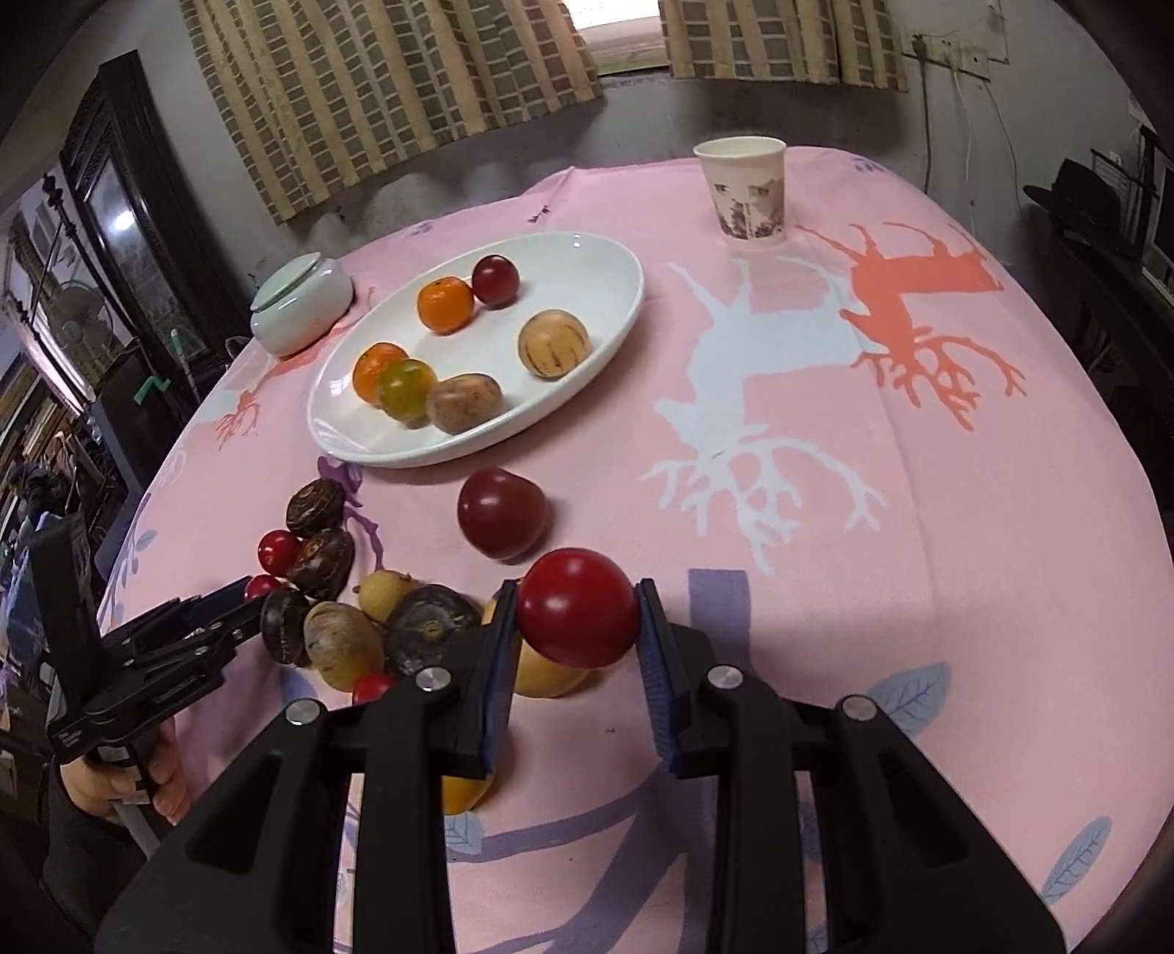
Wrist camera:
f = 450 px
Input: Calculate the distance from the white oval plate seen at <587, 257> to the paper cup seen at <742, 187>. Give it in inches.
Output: Roughly 5.2 in.
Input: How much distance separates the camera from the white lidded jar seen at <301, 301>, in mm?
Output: Its depth is about 403 mm.
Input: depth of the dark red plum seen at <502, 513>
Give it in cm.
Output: 18.4 cm or so.
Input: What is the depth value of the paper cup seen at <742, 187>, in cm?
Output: About 26.2 cm from the camera.
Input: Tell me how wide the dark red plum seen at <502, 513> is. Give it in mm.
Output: Something like 41 mm.
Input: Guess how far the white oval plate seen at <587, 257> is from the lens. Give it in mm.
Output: 317 mm, roughly.
